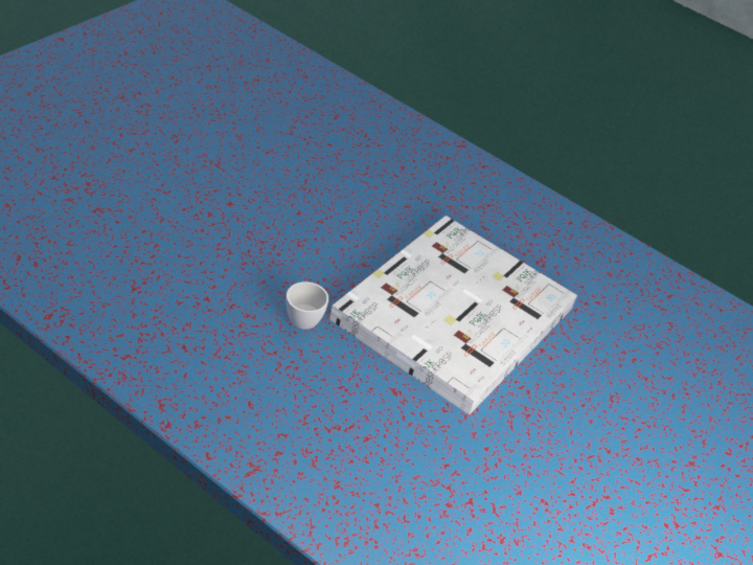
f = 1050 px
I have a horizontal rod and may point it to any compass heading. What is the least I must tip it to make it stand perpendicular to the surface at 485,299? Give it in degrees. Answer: ~90 deg.
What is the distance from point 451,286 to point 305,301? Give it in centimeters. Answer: ~17.3 cm.
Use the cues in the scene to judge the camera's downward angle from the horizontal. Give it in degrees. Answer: ~43 deg.
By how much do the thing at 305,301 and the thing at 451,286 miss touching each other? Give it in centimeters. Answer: ~0.6 cm.
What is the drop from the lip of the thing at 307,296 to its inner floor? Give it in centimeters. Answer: ~2.9 cm.
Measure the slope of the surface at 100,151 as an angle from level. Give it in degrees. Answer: ~0 deg.
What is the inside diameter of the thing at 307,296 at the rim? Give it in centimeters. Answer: ~4.3 cm.
